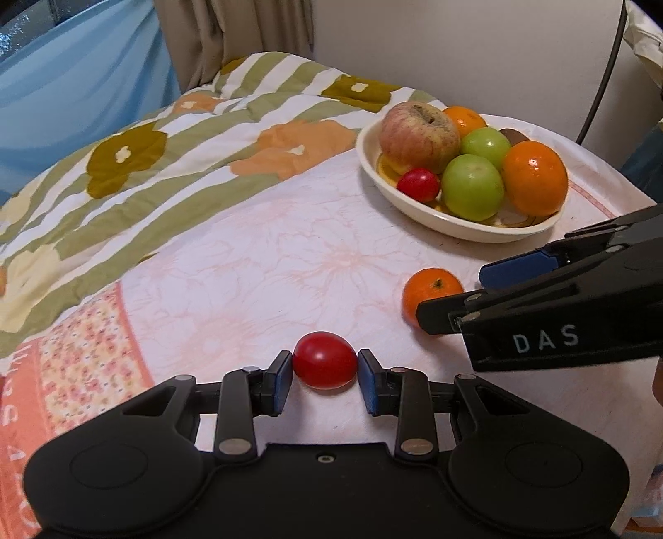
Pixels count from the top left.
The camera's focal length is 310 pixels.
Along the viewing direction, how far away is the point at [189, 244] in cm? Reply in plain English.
The point at [189, 244] sits about 23.9 centimetres away.
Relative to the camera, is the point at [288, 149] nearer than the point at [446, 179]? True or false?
False.
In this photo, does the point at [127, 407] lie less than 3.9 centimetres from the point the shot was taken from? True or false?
False.
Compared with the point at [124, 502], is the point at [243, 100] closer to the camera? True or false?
False.
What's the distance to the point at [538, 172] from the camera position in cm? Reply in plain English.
It's roughly 17.5 centimetres from the lens.
